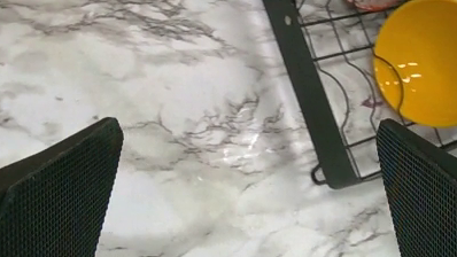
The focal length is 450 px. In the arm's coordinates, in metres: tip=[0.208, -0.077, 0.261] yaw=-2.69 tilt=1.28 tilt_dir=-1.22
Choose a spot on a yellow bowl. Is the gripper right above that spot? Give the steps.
Yellow bowl: pixel (442, 48)
Going straight down, the gripper lands at: (161, 205)
Offset right in the image ~ 0.245 m
Offset up in the image ~ 0.147 m
Image right, in the arm's axes = (cos(yaw), sin(yaw)) = (cos(-2.69), sin(-2.69)) = (-0.900, -0.436)
Image up, in the arm's axes = (-sin(yaw), cos(yaw)) = (0.436, -0.900)
Move = offset right * image right + offset up * image up = 0.245 * (-0.900, -0.436) + 0.147 * (0.436, -0.900) = (-0.156, -0.239) m
New position = tip + move = (0.208, -0.077) + (-0.156, -0.239) = (0.052, -0.316) m
Distance to move = sqrt((-0.156)**2 + (-0.239)**2) = 0.285 m
Lined up (within 0.02 m)? 0.285 >= 0.02, so no
